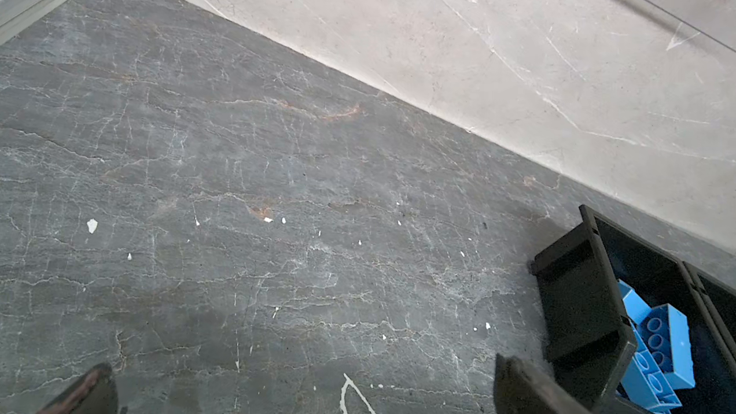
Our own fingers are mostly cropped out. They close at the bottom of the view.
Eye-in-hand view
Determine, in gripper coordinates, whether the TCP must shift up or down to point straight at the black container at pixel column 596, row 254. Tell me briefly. Move the gripper down.
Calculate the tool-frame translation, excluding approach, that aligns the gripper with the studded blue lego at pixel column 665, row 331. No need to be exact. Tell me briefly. Shift 0.32 m right and 0.19 m down.
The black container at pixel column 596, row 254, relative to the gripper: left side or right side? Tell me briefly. Right, as far as I can tell.
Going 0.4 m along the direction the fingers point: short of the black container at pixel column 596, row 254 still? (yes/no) no
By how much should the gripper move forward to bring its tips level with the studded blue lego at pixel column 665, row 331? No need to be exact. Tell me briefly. Something like 0.19 m.
